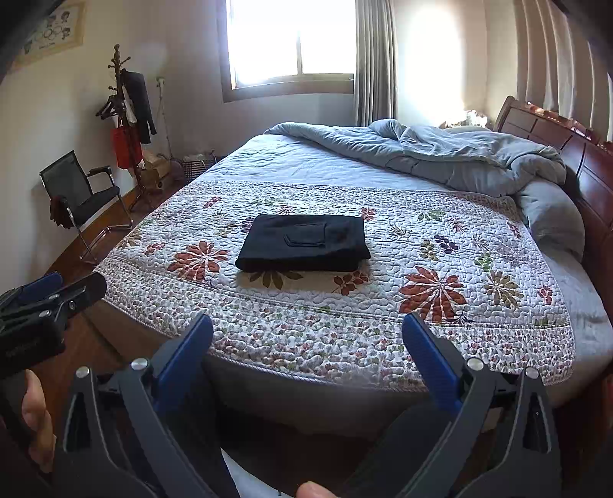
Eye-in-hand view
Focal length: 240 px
camera-to-pixel column 266, row 356 distance: 0.40 meters.
est. distance pixel column 215, row 149 to pixel column 317, row 191: 2.08 meters.
pixel column 230, row 239 range from camera: 0.68 meters.
